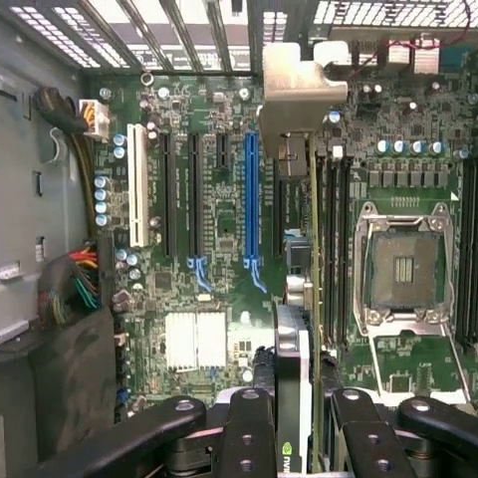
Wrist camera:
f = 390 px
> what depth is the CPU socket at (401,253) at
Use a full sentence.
Seen from the camera, the CPU socket at (401,253) lies at a depth of 29.8 centimeters.
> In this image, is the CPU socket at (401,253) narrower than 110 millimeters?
Yes.
